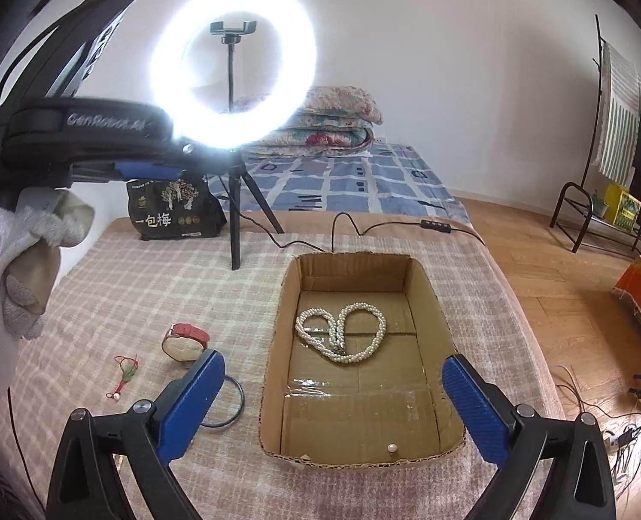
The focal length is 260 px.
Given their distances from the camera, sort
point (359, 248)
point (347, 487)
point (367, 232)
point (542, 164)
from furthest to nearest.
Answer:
point (542, 164) > point (367, 232) > point (359, 248) > point (347, 487)

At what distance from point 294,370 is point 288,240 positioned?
284 mm

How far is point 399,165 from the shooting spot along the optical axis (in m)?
1.04

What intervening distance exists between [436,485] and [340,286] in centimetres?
28.7

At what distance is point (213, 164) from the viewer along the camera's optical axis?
0.485 ft

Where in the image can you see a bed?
(364,183)

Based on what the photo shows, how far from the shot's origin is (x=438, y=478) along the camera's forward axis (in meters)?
0.17

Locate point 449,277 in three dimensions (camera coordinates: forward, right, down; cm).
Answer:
(40.8, 21.7, 2.7)

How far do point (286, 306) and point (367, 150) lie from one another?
1.14 m

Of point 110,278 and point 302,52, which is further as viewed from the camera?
point 110,278

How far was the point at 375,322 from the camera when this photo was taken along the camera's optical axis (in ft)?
1.08

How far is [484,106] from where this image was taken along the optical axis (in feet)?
3.93

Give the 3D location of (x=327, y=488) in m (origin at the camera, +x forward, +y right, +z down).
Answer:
(0.172, 0.004, 0.205)

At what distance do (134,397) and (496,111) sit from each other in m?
1.97

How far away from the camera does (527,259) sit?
101.7 centimetres

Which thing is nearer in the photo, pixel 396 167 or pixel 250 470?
pixel 250 470

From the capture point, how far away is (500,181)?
145.6cm

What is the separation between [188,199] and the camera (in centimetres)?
49.6
